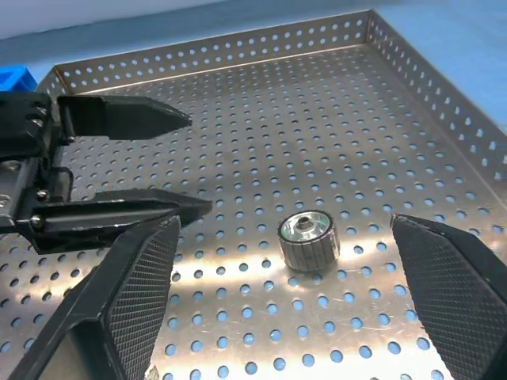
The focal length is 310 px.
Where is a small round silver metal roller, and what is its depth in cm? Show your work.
Location: (306, 233)
Opposite edges: (302, 212), (316, 269)
Size in pixels = √((316 − 302)² + (269 − 212)²) = 59 px
Physical size ≈ 3.6 cm
Depth = focal length × physical size ÷ size in pixels = 310 × 3.6 ÷ 59 = 18.9 cm
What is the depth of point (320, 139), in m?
0.286
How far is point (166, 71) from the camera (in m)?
0.404
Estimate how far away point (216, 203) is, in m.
0.248
